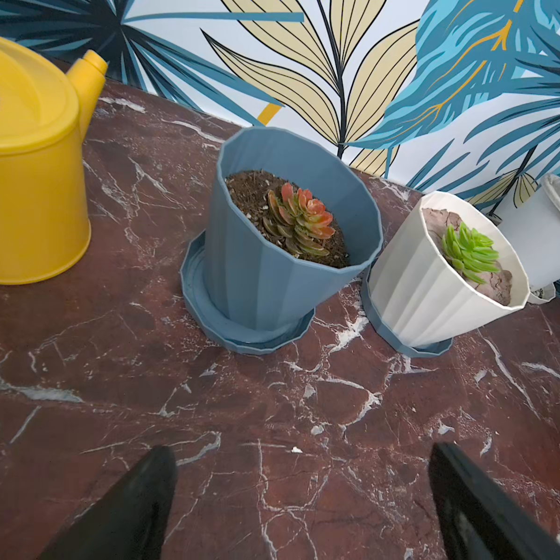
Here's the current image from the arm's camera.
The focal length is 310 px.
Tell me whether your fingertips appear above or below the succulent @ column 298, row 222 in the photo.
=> below
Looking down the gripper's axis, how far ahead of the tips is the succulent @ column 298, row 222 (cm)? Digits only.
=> 17.5
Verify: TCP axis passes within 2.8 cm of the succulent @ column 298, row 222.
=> yes
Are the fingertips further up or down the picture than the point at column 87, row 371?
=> down
